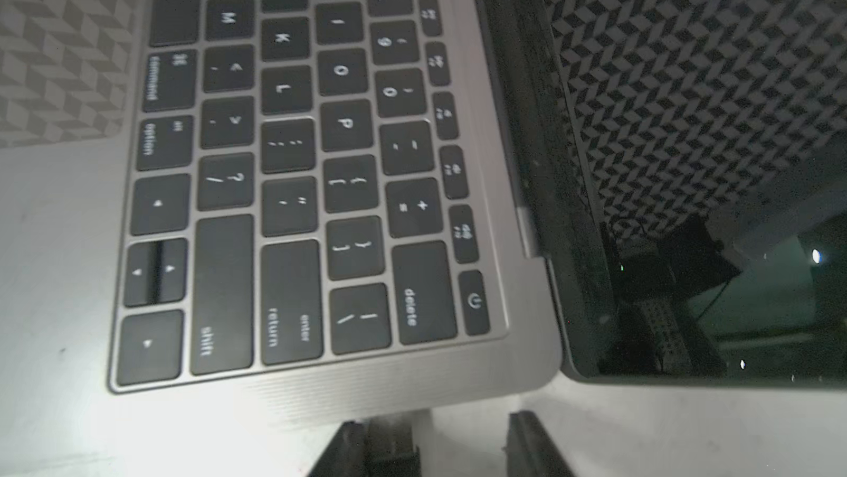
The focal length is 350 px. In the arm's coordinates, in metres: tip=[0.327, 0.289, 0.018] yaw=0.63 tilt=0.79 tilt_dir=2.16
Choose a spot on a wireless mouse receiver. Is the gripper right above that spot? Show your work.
Wireless mouse receiver: at (392, 466)
Spot straight below the gripper: (400, 421)
Offset right in the picture: about -0.001 m
Offset up in the picture: about -0.010 m
Picture right, in the arm's axes = (cos(yaw), sin(yaw)) = (cos(0.63), sin(0.63)) = (0.808, 0.589)
Picture up, in the arm's axes = (-sin(yaw), cos(yaw)) = (-0.589, 0.808)
Move = offset right * picture right + offset up * picture up = -0.001 * (0.808, 0.589) + (-0.010) * (-0.589, 0.808) = (0.005, -0.009) m
Target = tip + move = (0.327, 0.289) + (0.005, -0.009) = (0.332, 0.280) m
Distance to move = sqrt(0.005^2 + (-0.009)^2) = 0.010 m
Lined up (within 0.02 m)? 0.010 < 0.02, so yes
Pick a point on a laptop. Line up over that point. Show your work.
Laptop: at (15, 223)
Spot straight below the gripper: (400, 421)
Offset right in the picture: about -0.111 m
Offset up in the picture: about 0.049 m
Picture right, in the arm's axes = (cos(yaw), sin(yaw)) = (cos(0.63), sin(0.63)) = (0.808, 0.589)
Picture up, in the arm's axes = (-sin(yaw), cos(yaw)) = (-0.589, 0.808)
Move = offset right * picture right + offset up * picture up = -0.111 * (0.808, 0.589) + 0.049 * (-0.589, 0.808) = (-0.119, -0.026) m
Target = tip + move = (0.327, 0.289) + (-0.119, -0.026) = (0.208, 0.263) m
Distance to move = sqrt((-0.119)^2 + (-0.026)^2) = 0.122 m
Lined up before moving (within 0.02 m)? 0.122 >= 0.02, so no
